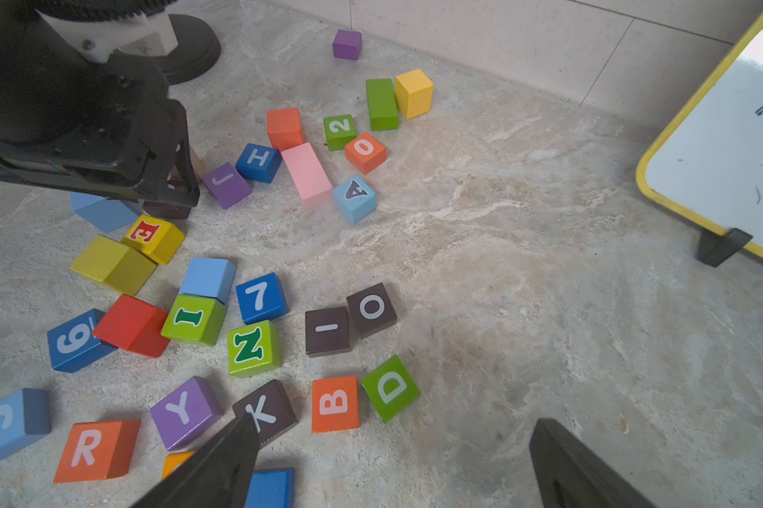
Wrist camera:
Operator: Estimate the sideways and vertical offset of the pink block at (307, 174) from the gripper's line of sight. Measure in centimetres.
Robot: Adjust 8.2 centimetres to the left and 3.9 centimetres up.
Operator: How far in front of the end effector tip, along its axis, is the pink block at (307, 174)? Measure in centimetres.
Robot: About 21.5 centimetres, forward only.
Operator: Along the approach axis only, how far from the fingertips to the plain yellow block at (111, 262)? Measure in centimetres.
Robot: 12.6 centimetres ahead.
Operator: Determine if the plain yellow block at (111, 262) is positioned left of the end effector. Write 1 for yes and 0 for no.
Robot: 1
